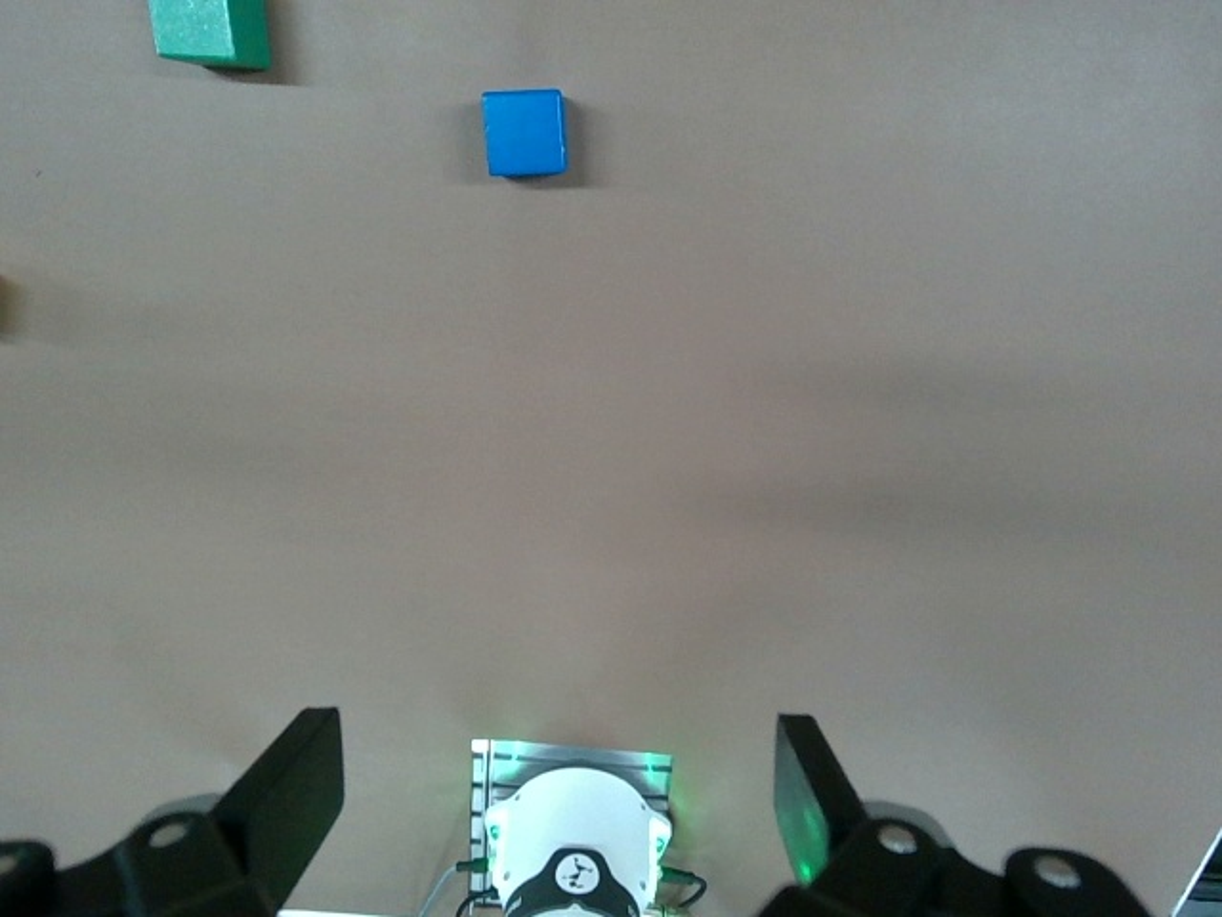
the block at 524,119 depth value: 46.9cm
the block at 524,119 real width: 5.0cm
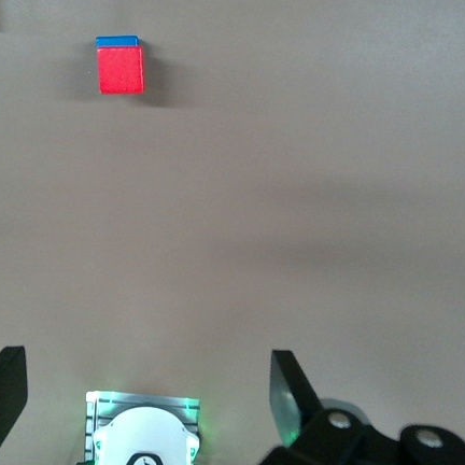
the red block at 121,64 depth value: 46.9cm
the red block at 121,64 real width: 5.1cm
